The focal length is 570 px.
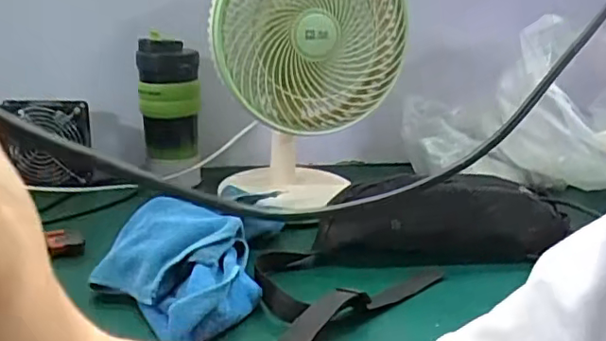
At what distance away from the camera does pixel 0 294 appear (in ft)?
0.346

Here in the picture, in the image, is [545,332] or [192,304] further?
[192,304]

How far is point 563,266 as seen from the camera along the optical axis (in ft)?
0.791

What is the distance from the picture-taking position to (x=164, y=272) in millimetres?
490

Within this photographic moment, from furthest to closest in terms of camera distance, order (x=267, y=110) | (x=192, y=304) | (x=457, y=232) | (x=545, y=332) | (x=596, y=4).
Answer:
(x=596, y=4) > (x=267, y=110) > (x=457, y=232) > (x=192, y=304) > (x=545, y=332)

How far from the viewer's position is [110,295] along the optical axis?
21.52 inches

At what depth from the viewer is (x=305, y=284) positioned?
605 mm

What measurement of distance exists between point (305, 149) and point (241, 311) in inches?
16.53

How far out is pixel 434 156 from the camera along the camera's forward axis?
0.838 metres

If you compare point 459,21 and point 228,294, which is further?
point 459,21

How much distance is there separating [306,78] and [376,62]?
0.085 metres

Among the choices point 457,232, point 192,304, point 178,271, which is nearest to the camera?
point 192,304

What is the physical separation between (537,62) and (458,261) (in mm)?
325

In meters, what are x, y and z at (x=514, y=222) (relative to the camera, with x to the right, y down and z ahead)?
(0.237, 0.058, 0.640)

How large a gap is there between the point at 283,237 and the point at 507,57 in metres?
0.579

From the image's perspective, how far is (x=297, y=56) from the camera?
639 mm

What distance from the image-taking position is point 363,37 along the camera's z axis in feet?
2.164

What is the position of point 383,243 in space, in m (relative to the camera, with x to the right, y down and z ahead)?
(0.088, 0.080, 0.625)

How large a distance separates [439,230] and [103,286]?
0.350m

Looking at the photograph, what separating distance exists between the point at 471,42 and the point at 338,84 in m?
0.368

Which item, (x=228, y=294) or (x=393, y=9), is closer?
(x=228, y=294)

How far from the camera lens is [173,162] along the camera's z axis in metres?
0.842

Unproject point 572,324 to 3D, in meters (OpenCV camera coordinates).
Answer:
(0.106, 0.060, 0.225)
